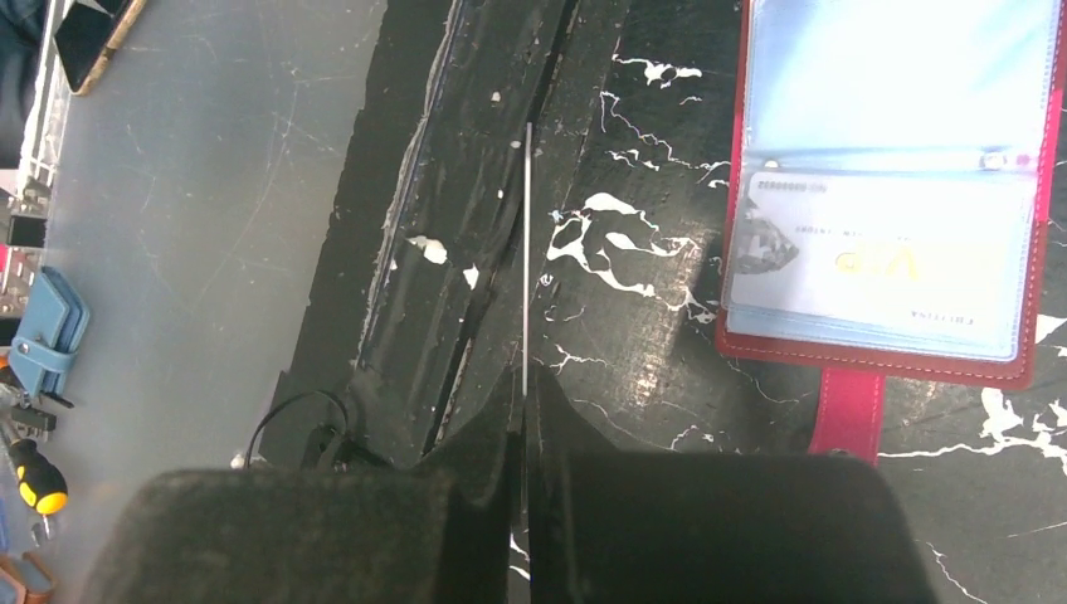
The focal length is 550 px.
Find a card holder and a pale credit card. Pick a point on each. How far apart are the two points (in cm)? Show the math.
Card holder: at (895, 135), depth ≈ 19.9 cm
Pale credit card: at (901, 261), depth ≈ 19.7 cm
Gap across the image ≈ 4.7 cm
Depth gap = 19.9 − 19.7 = 0.2 cm
Distance = √(gap across the image² + depth gap²) = √(4.7² + 0.2²) = 4.7 cm
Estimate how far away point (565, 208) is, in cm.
27.1
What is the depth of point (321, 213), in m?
0.351
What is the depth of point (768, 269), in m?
0.218
